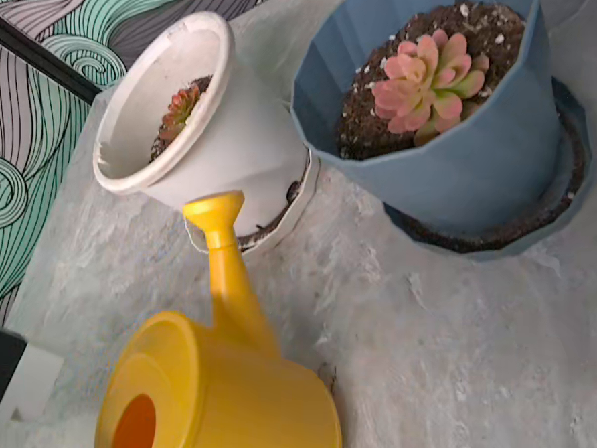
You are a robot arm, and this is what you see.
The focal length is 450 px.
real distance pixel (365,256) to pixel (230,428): 0.149 m
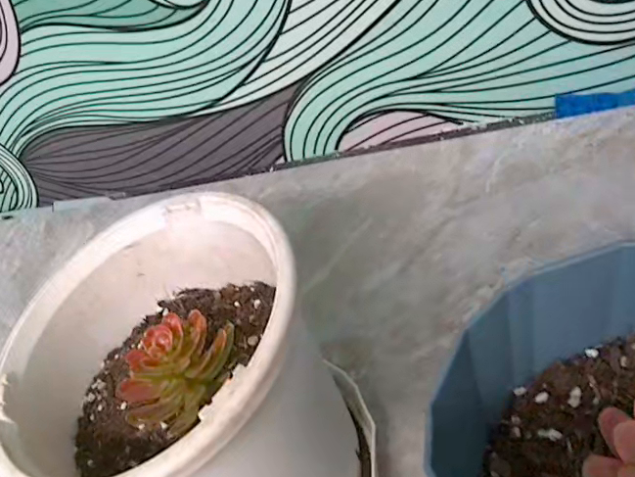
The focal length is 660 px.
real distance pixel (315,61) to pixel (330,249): 0.154 m
